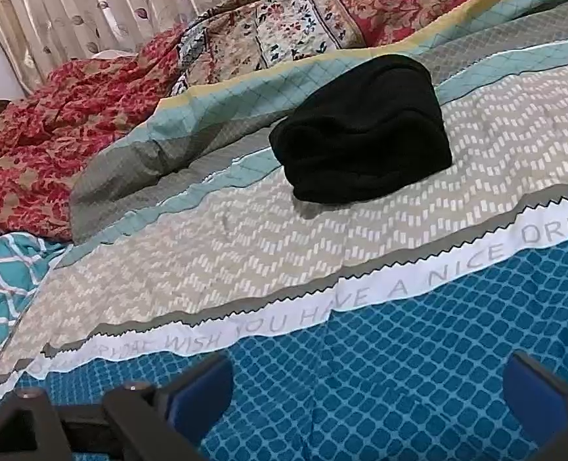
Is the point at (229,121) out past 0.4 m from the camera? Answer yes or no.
yes
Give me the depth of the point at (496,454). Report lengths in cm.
22 cm
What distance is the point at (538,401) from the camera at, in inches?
4 in
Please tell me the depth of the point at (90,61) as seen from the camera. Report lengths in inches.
52 in
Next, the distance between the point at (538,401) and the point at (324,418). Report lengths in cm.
20 cm
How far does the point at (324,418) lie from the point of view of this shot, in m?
0.28 m
